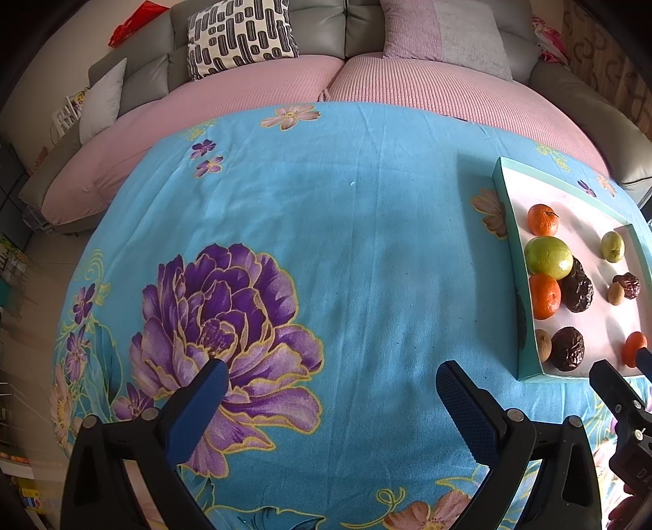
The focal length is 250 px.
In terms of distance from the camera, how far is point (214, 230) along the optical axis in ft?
0.724

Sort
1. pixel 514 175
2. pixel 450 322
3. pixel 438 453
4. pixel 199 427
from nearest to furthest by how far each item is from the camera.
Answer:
pixel 199 427, pixel 438 453, pixel 450 322, pixel 514 175

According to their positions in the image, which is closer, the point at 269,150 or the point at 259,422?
the point at 259,422

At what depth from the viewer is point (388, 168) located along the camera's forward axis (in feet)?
0.787

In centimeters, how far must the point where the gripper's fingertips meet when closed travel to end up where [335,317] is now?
4.6

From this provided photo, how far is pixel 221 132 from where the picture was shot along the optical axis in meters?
0.307

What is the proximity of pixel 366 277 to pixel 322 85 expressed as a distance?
0.543m

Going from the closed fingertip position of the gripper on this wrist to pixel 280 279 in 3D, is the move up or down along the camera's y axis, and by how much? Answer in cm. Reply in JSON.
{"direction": "up", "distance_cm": 4.1}

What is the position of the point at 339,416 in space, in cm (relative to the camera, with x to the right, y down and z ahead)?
(0.6, 8.3, 14.5)

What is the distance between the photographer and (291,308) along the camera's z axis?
180 mm

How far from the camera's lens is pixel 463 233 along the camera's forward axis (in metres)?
0.198

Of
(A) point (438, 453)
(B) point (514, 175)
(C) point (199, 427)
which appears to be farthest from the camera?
(B) point (514, 175)

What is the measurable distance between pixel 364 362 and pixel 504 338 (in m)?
0.111

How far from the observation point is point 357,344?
0.166 meters

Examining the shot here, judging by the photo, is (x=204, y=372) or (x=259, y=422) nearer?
(x=204, y=372)

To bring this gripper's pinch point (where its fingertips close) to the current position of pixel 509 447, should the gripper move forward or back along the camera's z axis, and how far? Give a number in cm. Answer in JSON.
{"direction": "back", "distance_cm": 8.3}

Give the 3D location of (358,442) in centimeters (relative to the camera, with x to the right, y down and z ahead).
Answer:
(1.8, 9.8, 13.6)

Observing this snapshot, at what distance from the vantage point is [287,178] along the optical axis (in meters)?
0.244

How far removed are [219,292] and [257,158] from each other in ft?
0.583

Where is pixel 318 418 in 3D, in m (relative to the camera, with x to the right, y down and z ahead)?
(-0.008, 0.084, 0.145)

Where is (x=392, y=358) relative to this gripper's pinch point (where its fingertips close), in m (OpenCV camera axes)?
(0.042, 0.013, 0.029)

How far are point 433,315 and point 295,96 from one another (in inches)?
19.10

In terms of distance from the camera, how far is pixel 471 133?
0.268 m

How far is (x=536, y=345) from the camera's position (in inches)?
4.81

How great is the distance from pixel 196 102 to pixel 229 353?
627mm

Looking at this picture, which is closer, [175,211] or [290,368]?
[290,368]

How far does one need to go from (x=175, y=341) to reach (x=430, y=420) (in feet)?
0.654
